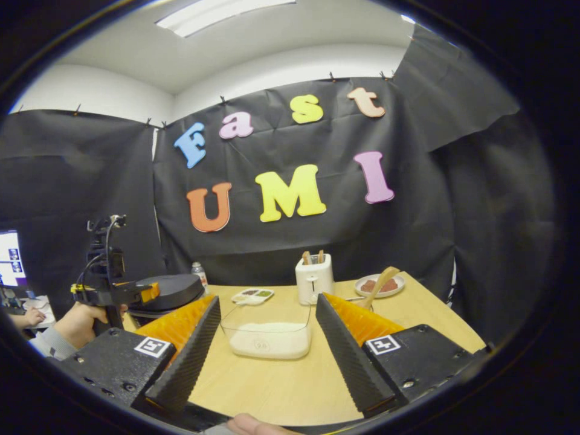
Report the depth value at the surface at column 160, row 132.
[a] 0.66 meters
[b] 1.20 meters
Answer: b
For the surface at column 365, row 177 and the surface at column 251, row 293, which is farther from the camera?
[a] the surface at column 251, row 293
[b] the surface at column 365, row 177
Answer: b
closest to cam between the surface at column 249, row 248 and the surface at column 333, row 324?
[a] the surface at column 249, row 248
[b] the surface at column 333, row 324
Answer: b
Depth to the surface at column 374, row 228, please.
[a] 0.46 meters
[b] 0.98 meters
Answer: b
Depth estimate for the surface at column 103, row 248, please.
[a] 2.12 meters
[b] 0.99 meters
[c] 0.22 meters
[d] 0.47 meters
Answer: c
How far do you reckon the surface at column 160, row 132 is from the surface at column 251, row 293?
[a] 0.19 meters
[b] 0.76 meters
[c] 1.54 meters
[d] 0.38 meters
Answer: c
